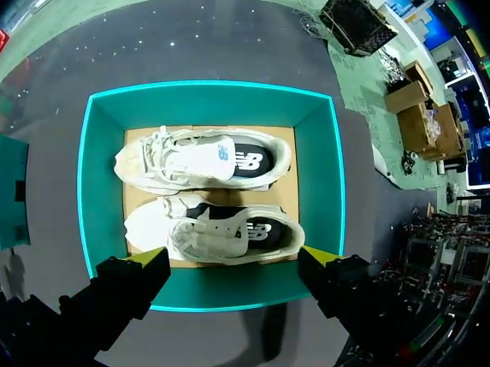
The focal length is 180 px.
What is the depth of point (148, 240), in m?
0.257
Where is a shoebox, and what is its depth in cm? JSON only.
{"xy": [282, 195], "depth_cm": 35.4}
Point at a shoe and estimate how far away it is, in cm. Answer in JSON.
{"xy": [200, 231], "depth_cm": 23.9}
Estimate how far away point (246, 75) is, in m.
1.151
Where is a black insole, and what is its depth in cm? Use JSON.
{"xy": [253, 159], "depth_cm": 29.5}
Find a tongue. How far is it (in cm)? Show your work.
Location: (209, 158)
Opposite edges: (179, 149), (234, 160)
Size in the image = √((234 - 179)² + (160 - 149)²) = 56 px
True size ≈ 8.1 cm
Distance = focal length × true size / size in the image = 180 × 8.1 / 56 = 26.0 cm
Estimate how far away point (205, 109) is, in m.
0.270
